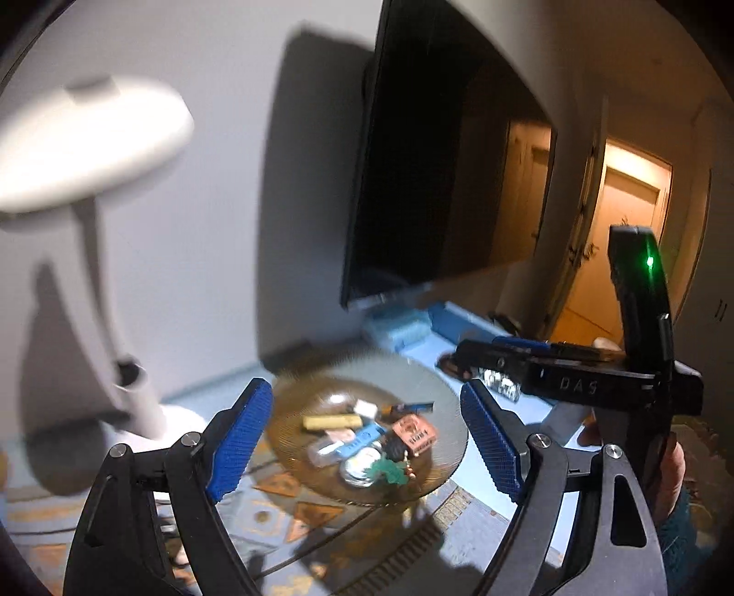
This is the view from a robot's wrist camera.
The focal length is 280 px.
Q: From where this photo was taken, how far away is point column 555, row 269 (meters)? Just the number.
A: 1.920
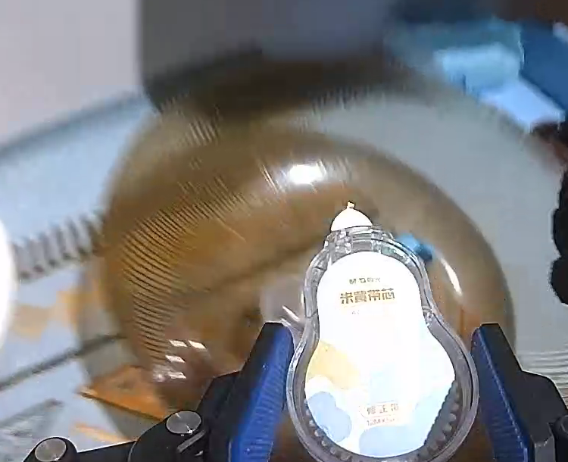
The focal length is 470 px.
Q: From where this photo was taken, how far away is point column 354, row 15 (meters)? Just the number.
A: 0.391
